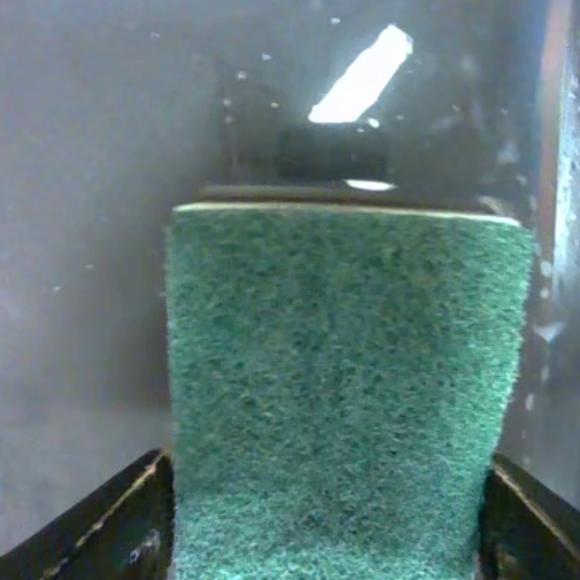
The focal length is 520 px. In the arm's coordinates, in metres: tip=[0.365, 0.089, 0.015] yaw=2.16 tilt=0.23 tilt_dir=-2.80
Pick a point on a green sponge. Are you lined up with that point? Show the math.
Green sponge: at (347, 306)
Where the gripper would land: (321, 479)
Offset right in the image ≈ 0.003 m
Offset up in the image ≈ 0.035 m
Image right, in the arm's axes = (cos(yaw), sin(yaw)) = (cos(2.16), sin(2.16)) = (-0.556, 0.831)
Image up, in the arm's axes = (-sin(yaw), cos(yaw)) = (-0.831, -0.556)
Move = offset right × image right + offset up × image up = 0.003 × (-0.556, 0.831) + 0.035 × (-0.831, -0.556) = (-0.031, -0.017) m
Goal = tip + move = (0.365, 0.089) + (-0.031, -0.017) = (0.334, 0.072) m
Length of the move = √((-0.031)² + (-0.017)²) = 0.035 m
Lined up (within 0.02 m)? 0.035 ≥ 0.02, so no
